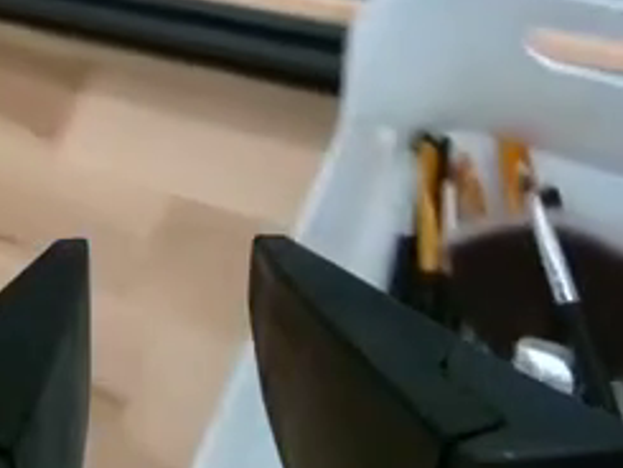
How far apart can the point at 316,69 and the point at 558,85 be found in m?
0.08

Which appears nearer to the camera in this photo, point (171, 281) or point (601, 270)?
point (601, 270)

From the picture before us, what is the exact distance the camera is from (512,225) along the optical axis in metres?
0.26

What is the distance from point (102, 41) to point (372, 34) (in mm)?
144

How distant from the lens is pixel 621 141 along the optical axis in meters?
0.26

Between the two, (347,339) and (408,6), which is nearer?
(347,339)

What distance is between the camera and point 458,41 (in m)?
0.24

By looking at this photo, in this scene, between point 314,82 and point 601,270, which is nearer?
point 601,270

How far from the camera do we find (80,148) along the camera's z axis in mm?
316

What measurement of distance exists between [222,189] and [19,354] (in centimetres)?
23.4

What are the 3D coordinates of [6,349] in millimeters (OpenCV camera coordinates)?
(-27, 10, 71)

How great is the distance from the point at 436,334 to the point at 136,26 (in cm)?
25.7

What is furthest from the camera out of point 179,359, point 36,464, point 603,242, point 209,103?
point 209,103

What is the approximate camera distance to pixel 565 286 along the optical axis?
0.25 meters

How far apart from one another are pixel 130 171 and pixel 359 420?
0.25m

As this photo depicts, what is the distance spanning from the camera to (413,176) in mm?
288

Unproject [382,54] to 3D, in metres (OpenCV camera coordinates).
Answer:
(0.019, -0.051, 0.241)

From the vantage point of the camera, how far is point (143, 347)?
11.31 inches

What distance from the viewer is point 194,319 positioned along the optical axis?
0.947 feet

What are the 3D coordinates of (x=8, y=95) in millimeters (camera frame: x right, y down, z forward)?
(-126, -57, 329)

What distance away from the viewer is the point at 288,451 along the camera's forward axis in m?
0.10

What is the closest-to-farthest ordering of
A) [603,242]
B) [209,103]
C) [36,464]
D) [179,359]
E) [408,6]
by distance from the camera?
[36,464] < [408,6] < [603,242] < [179,359] < [209,103]

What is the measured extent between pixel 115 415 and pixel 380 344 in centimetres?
22.0
